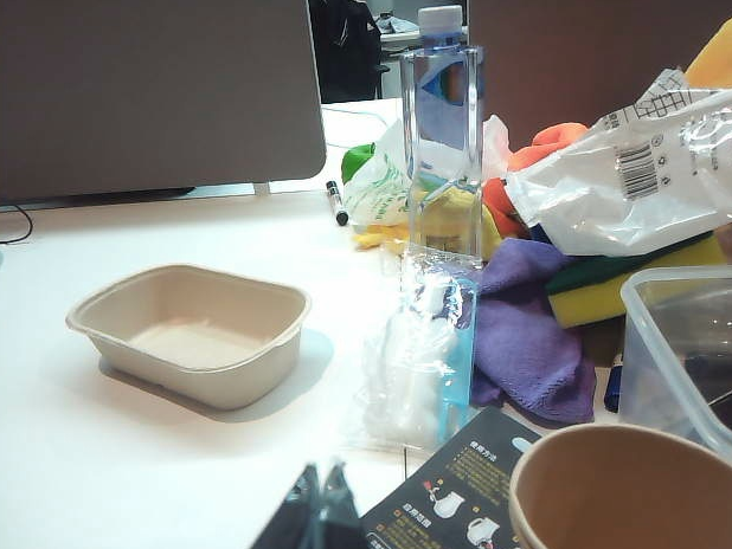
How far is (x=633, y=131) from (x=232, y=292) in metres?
0.313

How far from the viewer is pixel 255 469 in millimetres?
315

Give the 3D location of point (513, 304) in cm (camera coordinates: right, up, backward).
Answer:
(10.5, -2.2, -38.2)

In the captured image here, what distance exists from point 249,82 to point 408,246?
1.165ft

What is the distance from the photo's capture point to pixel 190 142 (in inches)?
27.53

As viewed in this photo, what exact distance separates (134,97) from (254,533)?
57.4 centimetres

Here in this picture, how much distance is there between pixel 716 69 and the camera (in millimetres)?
465

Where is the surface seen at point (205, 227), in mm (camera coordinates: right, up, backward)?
(-199, 58, -673)

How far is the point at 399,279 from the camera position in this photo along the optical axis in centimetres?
40.1

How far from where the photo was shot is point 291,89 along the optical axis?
0.672 meters

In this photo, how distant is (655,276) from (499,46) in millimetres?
468

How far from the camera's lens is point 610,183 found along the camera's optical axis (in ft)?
1.127

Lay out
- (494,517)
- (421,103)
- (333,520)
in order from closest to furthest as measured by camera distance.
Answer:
(333,520)
(494,517)
(421,103)

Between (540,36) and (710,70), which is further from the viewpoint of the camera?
(540,36)

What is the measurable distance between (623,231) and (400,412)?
17.5cm

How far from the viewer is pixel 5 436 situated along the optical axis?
36.0 cm

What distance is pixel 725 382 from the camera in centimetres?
31.7

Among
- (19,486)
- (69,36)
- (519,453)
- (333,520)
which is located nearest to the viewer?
(333,520)

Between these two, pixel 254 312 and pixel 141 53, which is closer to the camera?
pixel 254 312

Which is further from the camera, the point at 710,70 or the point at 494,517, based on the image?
the point at 710,70

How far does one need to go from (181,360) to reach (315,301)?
0.124m

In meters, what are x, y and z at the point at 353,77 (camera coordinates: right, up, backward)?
(-0.070, 1.120, -3.057)

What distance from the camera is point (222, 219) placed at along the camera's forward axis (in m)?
0.695
